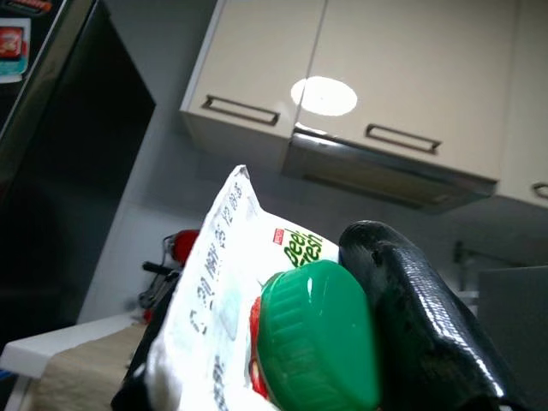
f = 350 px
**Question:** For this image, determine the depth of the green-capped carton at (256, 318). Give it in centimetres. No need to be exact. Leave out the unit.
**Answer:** 7

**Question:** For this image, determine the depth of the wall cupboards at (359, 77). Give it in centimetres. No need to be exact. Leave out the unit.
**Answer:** 91

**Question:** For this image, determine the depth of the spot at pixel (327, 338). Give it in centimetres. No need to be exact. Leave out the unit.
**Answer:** 6

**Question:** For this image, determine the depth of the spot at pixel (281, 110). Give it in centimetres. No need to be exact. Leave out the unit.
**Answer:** 88

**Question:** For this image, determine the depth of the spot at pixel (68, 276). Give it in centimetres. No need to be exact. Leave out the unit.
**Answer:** 86

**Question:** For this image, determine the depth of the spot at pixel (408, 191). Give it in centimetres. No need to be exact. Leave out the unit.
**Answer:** 101

